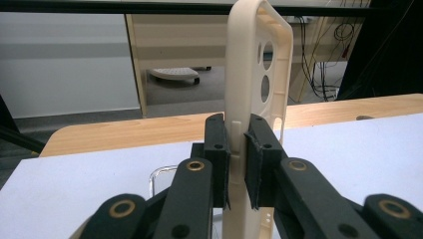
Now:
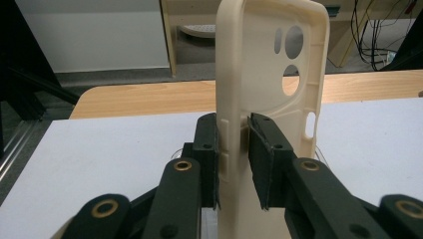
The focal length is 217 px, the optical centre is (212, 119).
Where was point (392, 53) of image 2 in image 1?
[338, 89]
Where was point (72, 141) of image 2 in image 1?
[43, 179]
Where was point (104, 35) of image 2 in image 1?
[72, 79]
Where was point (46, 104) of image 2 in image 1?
[1, 152]
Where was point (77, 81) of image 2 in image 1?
[38, 126]
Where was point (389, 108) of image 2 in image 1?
[335, 130]
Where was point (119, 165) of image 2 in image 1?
[94, 198]
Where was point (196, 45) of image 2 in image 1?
[165, 87]
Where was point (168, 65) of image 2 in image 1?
[138, 106]
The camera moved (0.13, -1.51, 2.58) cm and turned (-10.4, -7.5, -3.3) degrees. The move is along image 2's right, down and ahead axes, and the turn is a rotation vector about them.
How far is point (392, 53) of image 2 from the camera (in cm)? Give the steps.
In image 1: (338, 89)
Lens distortion: small
Corrected for the turn = (338, 89) rotated by (10.4, 7.5, 3.3) degrees = (389, 52)
Parallax in x = 389 − 392 = -3 px, too small to triangulate
Depth by eye ≈ 152.0 cm
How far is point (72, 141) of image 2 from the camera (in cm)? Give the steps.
In image 1: (43, 179)
Lens distortion: small
Corrected for the turn = (43, 179) rotated by (10.4, 7.5, 3.3) degrees = (87, 127)
Parallax in x = 87 − 72 = 15 px
Pixels from centre = 87 − 212 = -125 px
Depth = (focal length × move right − pixels from centre × move ahead) ÷ parallax = (217 × 0.13 − (-125) × 2.58) ÷ 15 = (28.21 − (-322.5)) ÷ 15 = 350.71 ÷ 15 = 23.4 cm
